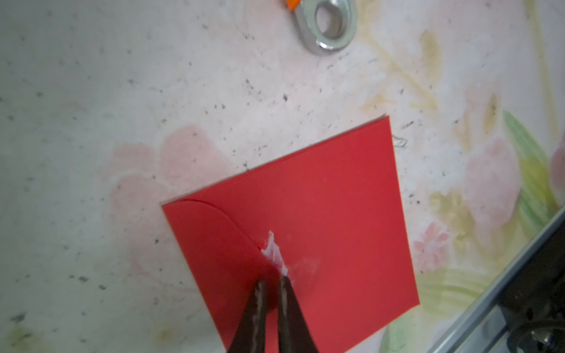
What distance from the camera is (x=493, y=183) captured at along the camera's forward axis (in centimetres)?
14.2

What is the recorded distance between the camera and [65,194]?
6.9 centimetres

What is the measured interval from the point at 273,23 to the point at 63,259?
114mm

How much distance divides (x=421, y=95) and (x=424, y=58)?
17 mm

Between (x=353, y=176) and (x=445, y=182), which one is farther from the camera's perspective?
(x=445, y=182)

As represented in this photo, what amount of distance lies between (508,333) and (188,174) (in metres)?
0.258

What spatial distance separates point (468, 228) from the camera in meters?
0.141

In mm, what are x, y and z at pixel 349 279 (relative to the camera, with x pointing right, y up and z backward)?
(35, -52, -115)

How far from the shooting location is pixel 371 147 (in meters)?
0.107

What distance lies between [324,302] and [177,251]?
77 millimetres

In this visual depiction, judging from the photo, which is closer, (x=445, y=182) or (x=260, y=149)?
(x=260, y=149)

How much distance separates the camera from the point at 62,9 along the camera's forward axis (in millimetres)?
61

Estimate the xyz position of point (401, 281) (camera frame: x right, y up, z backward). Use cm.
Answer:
(7.0, -5.8, -12.9)

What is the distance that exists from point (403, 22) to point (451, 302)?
0.542ft

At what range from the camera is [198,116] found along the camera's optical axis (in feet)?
0.257

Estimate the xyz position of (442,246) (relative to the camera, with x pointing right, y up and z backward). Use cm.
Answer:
(9.9, -4.1, -13.6)

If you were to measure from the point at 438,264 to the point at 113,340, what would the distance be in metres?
0.174

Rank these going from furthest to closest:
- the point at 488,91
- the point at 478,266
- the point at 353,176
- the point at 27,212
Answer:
the point at 478,266, the point at 488,91, the point at 353,176, the point at 27,212

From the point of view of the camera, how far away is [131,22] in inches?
2.64

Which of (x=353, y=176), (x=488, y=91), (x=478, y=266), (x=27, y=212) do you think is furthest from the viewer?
(x=478, y=266)

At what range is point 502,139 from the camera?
13.8cm

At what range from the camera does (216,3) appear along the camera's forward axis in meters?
0.074
